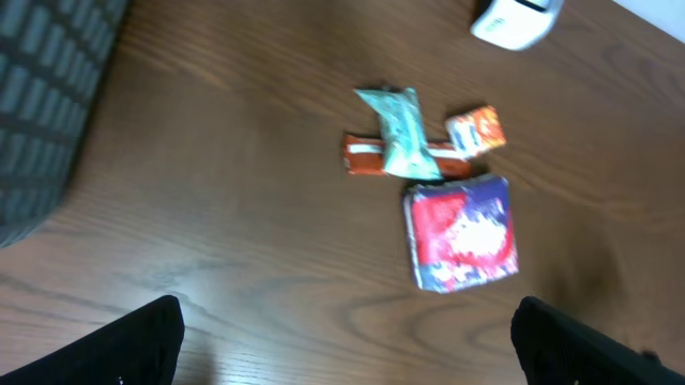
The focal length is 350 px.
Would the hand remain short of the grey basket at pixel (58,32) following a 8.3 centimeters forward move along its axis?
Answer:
Yes.
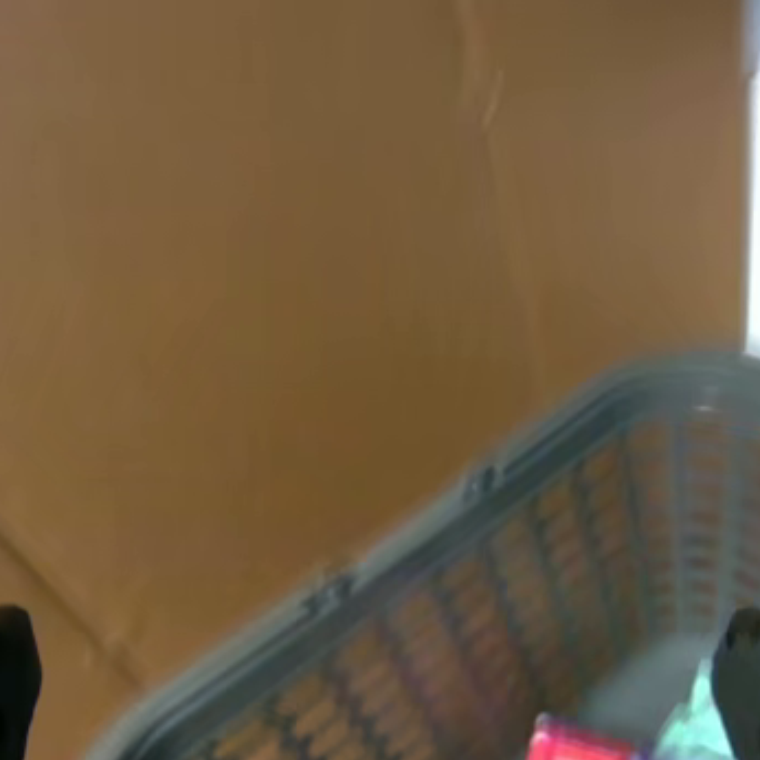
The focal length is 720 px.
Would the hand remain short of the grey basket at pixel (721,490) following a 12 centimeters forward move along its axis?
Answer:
Yes.
